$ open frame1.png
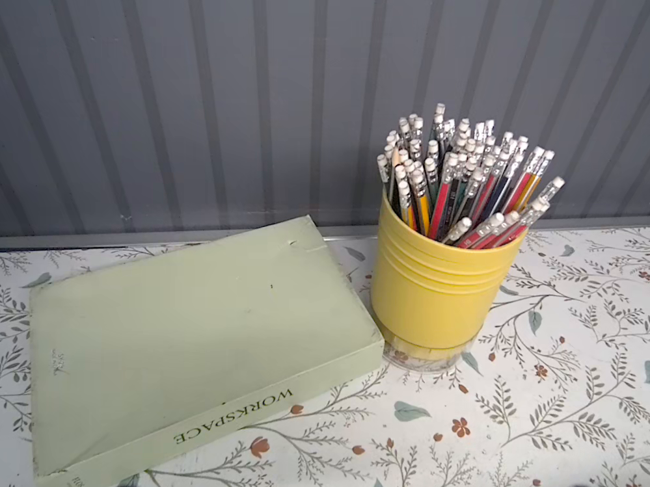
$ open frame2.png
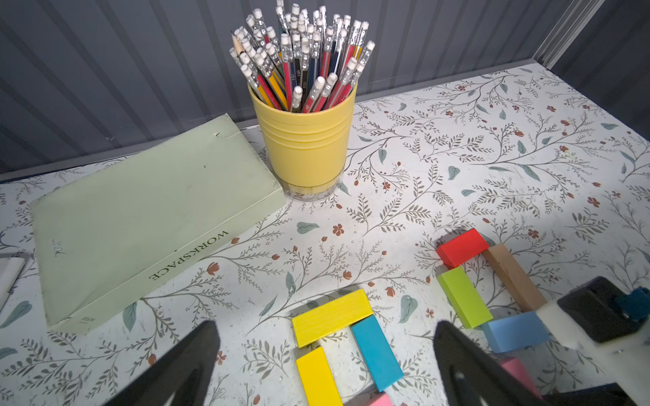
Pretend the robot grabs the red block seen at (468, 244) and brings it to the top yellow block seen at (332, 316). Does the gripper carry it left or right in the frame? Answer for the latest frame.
Left
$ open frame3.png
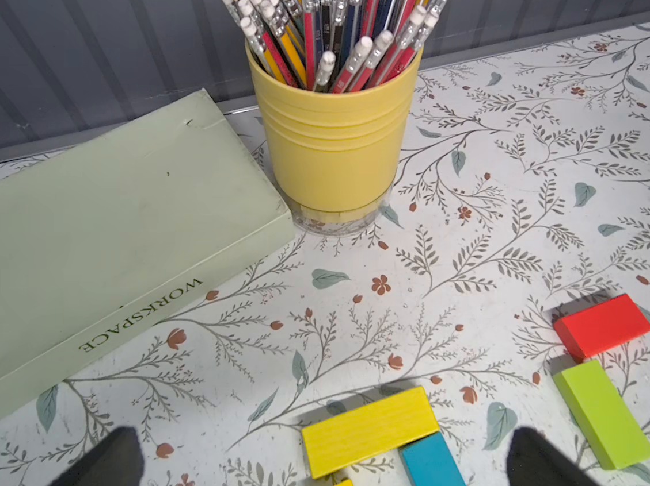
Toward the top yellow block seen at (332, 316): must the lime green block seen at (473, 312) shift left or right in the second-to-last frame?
Left
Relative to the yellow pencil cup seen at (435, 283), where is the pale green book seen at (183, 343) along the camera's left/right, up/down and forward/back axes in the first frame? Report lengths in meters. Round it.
0.20 m to the left, 0.05 m down, 0.04 m forward
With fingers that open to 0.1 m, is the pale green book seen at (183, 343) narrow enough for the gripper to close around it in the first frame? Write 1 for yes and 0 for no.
0
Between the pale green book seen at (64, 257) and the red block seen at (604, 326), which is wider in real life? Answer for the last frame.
The pale green book
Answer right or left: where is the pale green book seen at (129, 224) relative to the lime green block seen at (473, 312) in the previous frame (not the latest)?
Left
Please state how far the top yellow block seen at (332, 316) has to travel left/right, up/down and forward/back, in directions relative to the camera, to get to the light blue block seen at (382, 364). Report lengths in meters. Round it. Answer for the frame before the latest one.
0.05 m to the right, 0.04 m down, 0.02 m back
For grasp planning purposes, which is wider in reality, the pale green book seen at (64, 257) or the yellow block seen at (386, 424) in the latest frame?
The pale green book
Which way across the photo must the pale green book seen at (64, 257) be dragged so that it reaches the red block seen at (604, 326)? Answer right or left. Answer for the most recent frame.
Right
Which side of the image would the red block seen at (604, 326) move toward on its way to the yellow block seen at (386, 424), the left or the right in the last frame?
Left
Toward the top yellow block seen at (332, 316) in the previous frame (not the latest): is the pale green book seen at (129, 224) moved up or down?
Down
